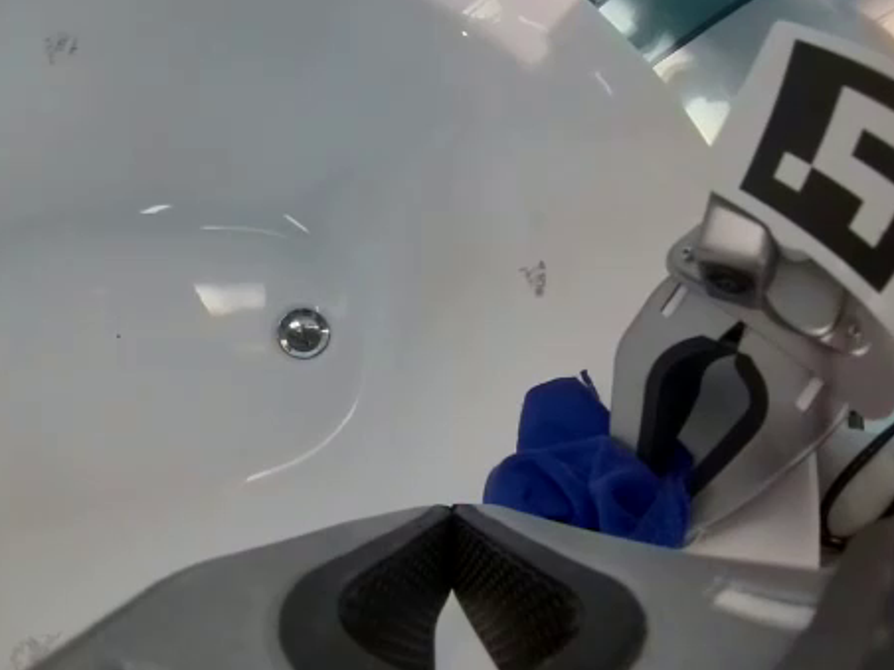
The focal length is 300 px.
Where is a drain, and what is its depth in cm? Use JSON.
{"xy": [303, 333], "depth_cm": 35.8}
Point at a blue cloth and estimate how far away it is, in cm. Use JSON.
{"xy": [594, 473], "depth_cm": 12.2}
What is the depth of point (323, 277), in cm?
37.1
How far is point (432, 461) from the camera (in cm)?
34.8
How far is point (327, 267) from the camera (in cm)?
37.1
